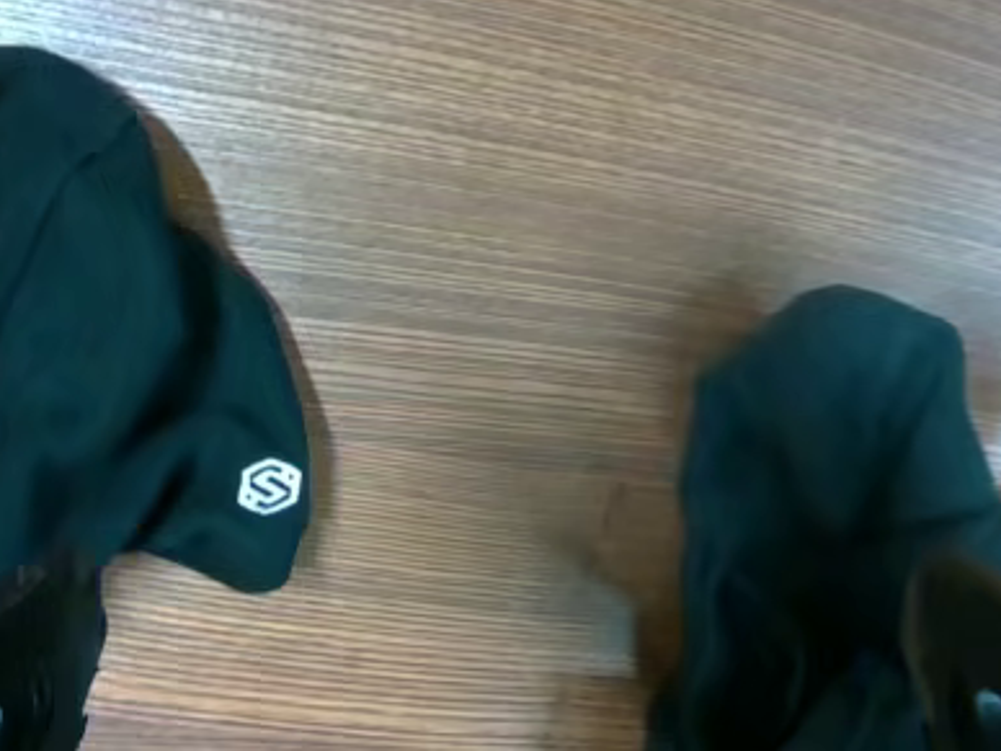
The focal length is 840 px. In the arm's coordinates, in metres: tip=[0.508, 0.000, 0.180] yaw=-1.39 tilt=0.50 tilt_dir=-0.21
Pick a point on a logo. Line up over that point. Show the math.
Logo: pixel (269, 481)
Going straight down, the gripper lands at: (389, 390)
Offset right in the picture ≈ -0.038 m
Offset up in the picture ≈ -0.025 m
Picture right, in the arm's axes = (cos(yaw), sin(yaw)) = (cos(-1.39), sin(-1.39)) = (0.180, -0.984)
Picture up, in the arm's axes = (-sin(yaw), cos(yaw)) = (0.984, 0.180)
Move = offset right · picture right + offset up · picture up = -0.038 · (0.180, -0.984) + (-0.025) · (0.984, 0.180) = (-0.031, 0.033) m
New position = tip + move = (0.508, 0.000) + (-0.031, 0.033) = (0.477, 0.033) m
Distance to move = √((-0.031)² + 0.033²) = 0.045 m
Lined up to begin with (within 0.02 m)? 0.045 ≥ 0.02, so no
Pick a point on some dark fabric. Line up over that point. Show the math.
Dark fabric: pixel (837, 483)
Going straight down, the gripper lands at: (389, 390)
Offset right in the picture ≈ 0.158 m
Offset up in the picture ≈ -0.034 m
Picture right, in the arm's axes = (cos(yaw), sin(yaw)) = (cos(-1.39), sin(-1.39)) = (0.180, -0.984)
Picture up, in the arm's axes = (-sin(yaw), cos(yaw)) = (0.984, 0.180)
Move = offset right · picture right + offset up · picture up = 0.158 · (0.180, -0.984) + (-0.034) · (0.984, 0.180) = (-0.005, -0.162) m
New position = tip + move = (0.508, 0.000) + (-0.005, -0.162) = (0.503, -0.162) m
Distance to move = √((-0.005)² + (-0.162)²) = 0.162 m
Lined up to begin with (within 0.02 m)? 0.162 ≥ 0.02, so no
